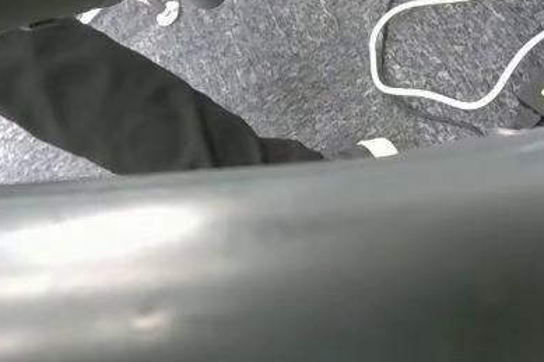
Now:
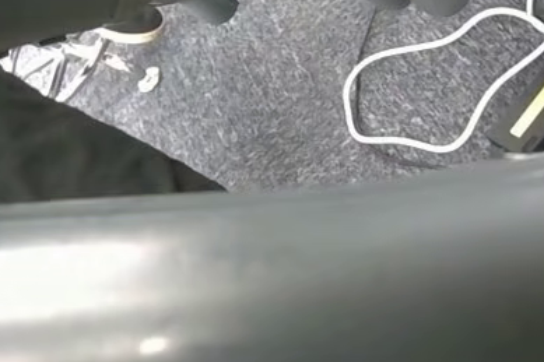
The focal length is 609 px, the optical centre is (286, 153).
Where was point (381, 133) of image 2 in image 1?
[405, 85]
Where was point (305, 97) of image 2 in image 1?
[329, 42]
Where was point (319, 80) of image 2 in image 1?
[345, 26]
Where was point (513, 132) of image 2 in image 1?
out of view
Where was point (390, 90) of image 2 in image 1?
[419, 41]
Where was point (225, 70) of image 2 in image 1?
[248, 9]
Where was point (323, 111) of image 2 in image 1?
[347, 58]
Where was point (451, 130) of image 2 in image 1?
[478, 87]
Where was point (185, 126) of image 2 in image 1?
[203, 64]
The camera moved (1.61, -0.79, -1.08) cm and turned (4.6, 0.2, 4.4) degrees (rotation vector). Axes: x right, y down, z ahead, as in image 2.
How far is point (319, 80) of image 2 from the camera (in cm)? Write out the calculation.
In image 1: (345, 26)
Lens distortion: small
With the camera's turn undone = (345, 26) rotated by (-4.6, -0.2, -4.4) degrees = (334, 72)
Shift in x = 334 - 319 = 15 px
Pixels from centre = 334 - 286 = 48 px
Depth = (focal length × move right - pixels from centre × move ahead) / shift = (609 × 1.61 - 48 × (-1.08)) / 15 = (980.49 - (-51.84)) / 15 = 1032.33 / 15 = 68.8 cm
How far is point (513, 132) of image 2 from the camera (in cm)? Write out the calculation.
In image 1: out of view, so can't triangulate
Depth by eye ≈ 52.4 cm
